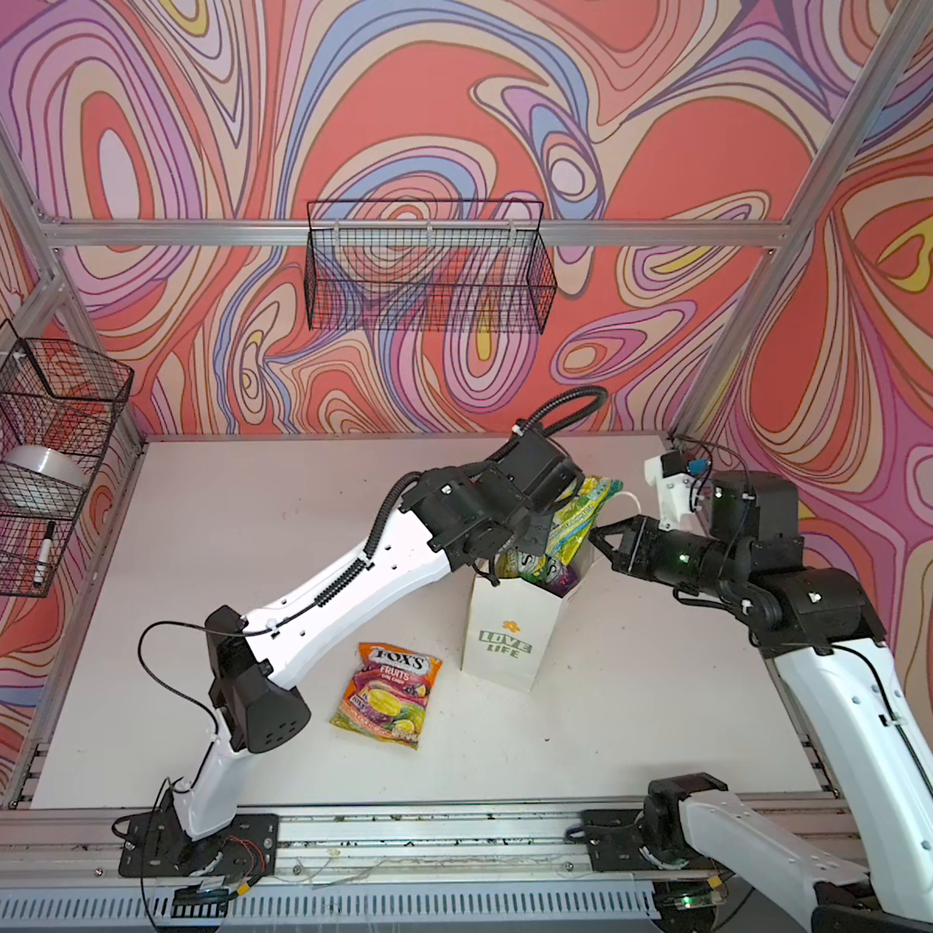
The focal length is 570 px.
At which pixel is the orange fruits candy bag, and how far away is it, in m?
(387, 690), 0.848 m
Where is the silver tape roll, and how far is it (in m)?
(50, 460), 0.754 m
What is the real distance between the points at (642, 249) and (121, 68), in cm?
84.1
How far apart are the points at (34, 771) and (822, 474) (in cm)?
124.9
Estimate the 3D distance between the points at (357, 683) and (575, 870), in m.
0.371
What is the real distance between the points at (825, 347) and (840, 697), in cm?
66.5
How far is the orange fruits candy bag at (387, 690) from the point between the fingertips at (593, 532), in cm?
37.9
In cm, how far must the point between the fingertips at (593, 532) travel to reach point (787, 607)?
26.4
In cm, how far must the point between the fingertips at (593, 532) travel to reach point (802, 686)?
28.5
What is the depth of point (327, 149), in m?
0.855
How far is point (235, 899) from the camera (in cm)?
70.7
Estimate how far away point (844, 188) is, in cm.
84.8
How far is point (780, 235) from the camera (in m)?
0.929
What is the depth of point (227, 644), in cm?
52.5
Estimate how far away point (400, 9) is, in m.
0.736
